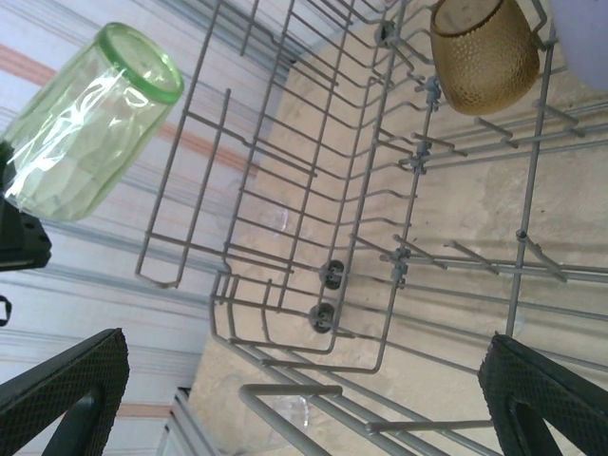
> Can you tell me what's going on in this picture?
A wrist-camera view looks down on a grey wire dish rack holding an amber cup and a pale lavender one, with a clear green cup held up at the left and dark gripper fingers at the bottom corners.
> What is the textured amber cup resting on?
The grey wire rack
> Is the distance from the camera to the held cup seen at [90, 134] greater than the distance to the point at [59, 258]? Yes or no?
No.
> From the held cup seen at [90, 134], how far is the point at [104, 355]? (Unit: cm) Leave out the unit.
20.5
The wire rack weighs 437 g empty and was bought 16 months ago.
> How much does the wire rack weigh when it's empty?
437 g
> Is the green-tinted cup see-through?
Yes, it is.
